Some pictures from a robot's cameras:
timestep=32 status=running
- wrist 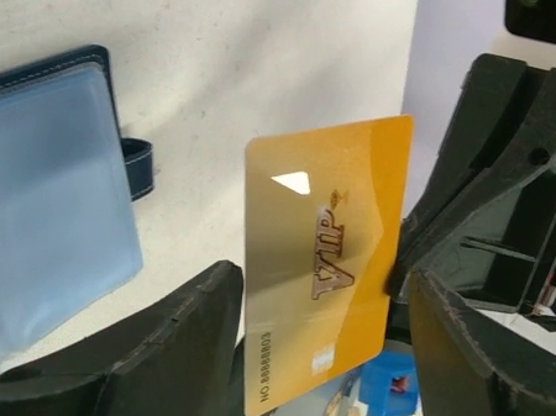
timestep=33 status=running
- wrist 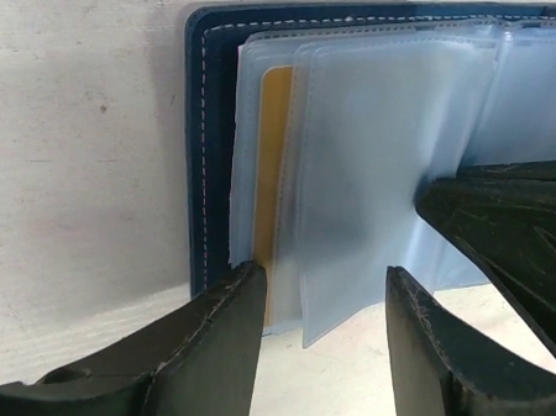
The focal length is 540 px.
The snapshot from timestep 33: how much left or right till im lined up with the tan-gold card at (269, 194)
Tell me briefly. 0.5in to the left or so.
